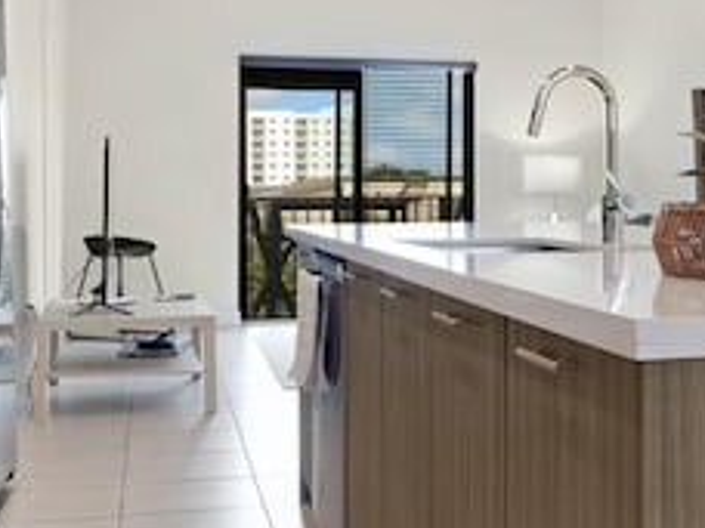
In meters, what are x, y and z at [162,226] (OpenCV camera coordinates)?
(-1.35, -0.28, 9.20)

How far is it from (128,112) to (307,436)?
230 inches

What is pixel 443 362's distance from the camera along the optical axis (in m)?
1.95

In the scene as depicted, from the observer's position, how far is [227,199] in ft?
30.4

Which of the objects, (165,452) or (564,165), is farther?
(564,165)

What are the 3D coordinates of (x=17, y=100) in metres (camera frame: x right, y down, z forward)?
(-1.45, -0.73, 5.66)

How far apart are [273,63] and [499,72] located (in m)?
1.73

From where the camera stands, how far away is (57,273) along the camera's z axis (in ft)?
26.0

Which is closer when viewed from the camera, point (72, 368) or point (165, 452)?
point (165, 452)

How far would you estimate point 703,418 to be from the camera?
1.18 metres

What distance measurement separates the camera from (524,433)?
1544mm

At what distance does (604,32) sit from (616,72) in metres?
0.44

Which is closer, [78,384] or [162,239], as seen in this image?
[78,384]

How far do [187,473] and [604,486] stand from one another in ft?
10.8

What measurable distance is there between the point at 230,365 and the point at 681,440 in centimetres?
627

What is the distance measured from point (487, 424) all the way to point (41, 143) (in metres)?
5.56

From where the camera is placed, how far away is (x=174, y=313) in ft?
18.7

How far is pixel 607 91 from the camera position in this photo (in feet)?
9.53

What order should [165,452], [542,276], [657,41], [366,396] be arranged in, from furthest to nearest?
1. [657,41]
2. [165,452]
3. [366,396]
4. [542,276]

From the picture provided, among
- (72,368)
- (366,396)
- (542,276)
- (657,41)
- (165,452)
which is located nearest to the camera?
(542,276)

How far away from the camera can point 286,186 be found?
9.51 meters

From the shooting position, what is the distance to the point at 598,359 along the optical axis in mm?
1271

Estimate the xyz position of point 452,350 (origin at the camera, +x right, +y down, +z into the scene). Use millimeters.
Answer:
(156, 132, 1878)
